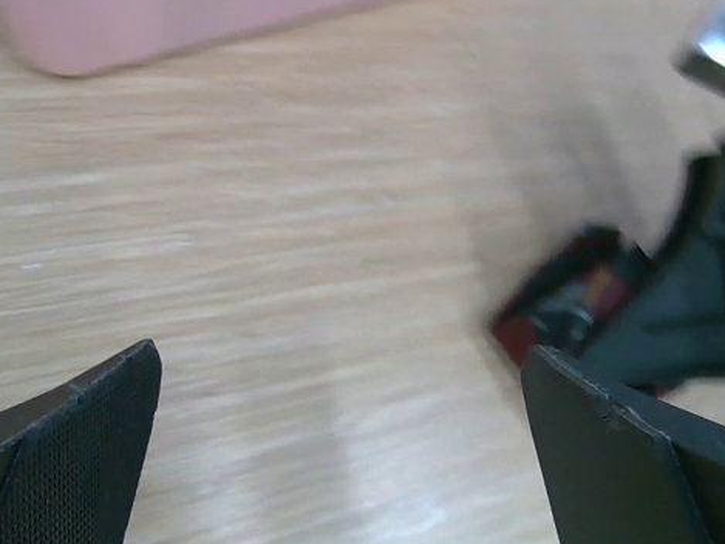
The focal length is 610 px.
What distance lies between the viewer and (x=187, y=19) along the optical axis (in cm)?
28.4

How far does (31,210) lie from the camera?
25.9cm

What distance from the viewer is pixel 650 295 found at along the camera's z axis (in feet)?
0.853

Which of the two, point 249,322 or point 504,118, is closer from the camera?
point 249,322

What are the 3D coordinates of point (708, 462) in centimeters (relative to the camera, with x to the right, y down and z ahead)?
(4.3, 2.4, 7.5)

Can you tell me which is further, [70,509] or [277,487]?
[277,487]

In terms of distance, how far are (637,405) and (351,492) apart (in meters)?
0.185

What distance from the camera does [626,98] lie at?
40.9 cm

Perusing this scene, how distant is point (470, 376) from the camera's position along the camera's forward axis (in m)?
0.300

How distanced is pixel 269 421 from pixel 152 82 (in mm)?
174

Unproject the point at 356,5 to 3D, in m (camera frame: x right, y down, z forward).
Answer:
(-0.004, -0.154, 0.353)

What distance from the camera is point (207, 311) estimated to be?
0.269 m

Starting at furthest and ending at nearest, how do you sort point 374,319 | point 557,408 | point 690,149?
1. point 690,149
2. point 374,319
3. point 557,408

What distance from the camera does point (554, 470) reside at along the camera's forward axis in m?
0.129

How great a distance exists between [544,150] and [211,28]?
0.202 m

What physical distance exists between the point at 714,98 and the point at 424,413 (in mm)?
336

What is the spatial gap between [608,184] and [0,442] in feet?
1.194

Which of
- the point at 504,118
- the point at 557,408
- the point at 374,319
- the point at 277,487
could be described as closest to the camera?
the point at 557,408

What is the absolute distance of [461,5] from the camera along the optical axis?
38.9 cm

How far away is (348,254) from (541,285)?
0.329 feet

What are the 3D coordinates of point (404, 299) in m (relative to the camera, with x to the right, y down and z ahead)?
(0.021, 0.014, 0.303)

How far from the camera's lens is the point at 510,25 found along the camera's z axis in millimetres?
397

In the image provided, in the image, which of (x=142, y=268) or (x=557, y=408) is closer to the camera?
(x=557, y=408)
